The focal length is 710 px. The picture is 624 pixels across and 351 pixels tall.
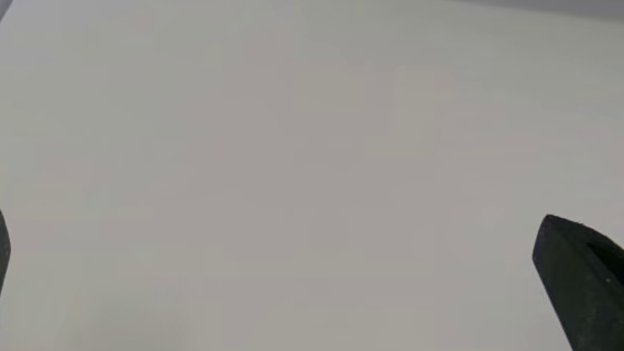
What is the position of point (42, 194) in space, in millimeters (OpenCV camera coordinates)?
(-141, 9, 358)

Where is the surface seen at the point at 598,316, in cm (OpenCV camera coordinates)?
(4.0, 2.0, 10.5)

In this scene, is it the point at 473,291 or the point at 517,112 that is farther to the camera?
the point at 517,112

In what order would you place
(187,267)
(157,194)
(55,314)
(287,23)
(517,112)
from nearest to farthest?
(55,314)
(187,267)
(157,194)
(517,112)
(287,23)

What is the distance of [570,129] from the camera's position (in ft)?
1.385

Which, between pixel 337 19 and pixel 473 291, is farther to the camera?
pixel 337 19

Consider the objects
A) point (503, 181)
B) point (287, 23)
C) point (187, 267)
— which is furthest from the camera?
point (287, 23)

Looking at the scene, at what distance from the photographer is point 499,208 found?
15.04 inches

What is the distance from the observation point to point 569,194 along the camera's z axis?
1.288ft

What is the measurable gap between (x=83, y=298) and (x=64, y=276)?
1.6cm

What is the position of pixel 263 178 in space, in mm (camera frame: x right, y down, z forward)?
(-27, 2, 379)

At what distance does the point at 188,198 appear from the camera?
0.366m

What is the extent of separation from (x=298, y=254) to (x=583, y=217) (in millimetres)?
150

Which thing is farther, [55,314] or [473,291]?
[473,291]

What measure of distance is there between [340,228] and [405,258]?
3.5cm

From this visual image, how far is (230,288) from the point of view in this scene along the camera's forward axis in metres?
0.336

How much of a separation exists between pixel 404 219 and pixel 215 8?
18.9cm

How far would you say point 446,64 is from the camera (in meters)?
0.445

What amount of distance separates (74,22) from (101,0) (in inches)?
1.02

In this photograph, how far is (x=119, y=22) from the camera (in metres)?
0.442

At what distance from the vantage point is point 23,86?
40.2 centimetres

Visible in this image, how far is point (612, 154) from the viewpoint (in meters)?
0.413

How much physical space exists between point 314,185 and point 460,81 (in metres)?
0.118
